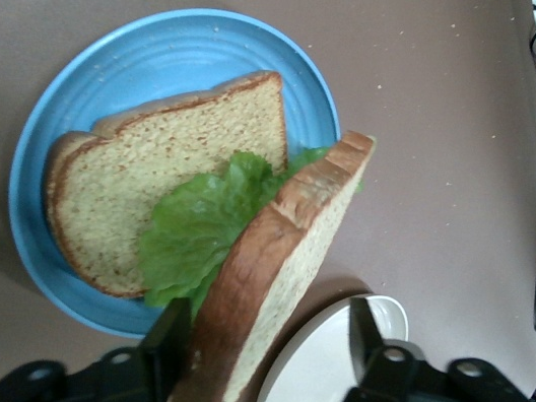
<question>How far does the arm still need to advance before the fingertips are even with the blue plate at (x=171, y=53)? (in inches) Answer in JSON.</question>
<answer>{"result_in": 2.4}</answer>
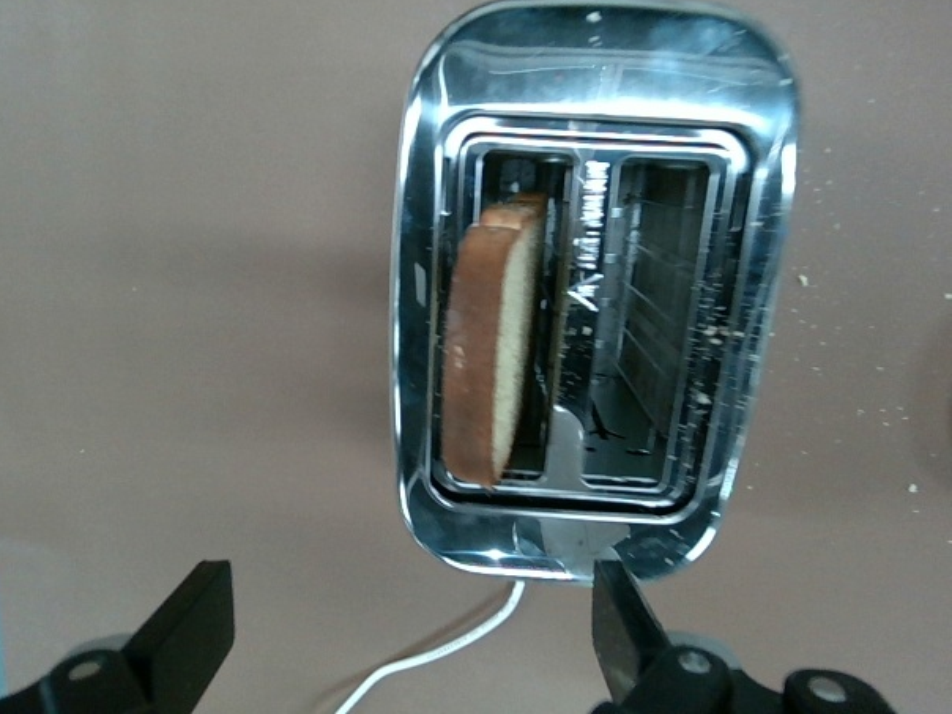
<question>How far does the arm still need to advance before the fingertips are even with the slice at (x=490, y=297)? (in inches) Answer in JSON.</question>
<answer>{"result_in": 1.8}</answer>
